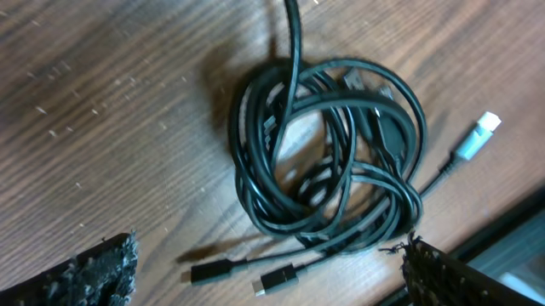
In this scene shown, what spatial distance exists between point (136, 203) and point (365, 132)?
0.428 feet

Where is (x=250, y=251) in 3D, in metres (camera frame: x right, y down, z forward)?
(-0.015, 0.066, 0.187)

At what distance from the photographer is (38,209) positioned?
134 millimetres

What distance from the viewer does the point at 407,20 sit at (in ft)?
0.477

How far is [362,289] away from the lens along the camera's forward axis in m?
0.245

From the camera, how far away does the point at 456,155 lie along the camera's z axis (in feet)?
0.546

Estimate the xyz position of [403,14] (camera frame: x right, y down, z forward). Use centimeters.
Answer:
(6.8, -7.3, 14.3)

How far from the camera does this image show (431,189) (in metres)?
0.204

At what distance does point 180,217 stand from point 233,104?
7.5 centimetres

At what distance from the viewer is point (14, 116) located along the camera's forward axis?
11.5 cm

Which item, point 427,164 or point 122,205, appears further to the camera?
point 427,164

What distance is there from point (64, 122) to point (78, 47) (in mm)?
34

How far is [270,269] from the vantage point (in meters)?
0.200

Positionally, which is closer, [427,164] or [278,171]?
[278,171]

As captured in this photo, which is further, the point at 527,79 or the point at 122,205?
the point at 527,79

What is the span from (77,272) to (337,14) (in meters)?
0.142

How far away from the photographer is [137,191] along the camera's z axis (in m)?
0.145
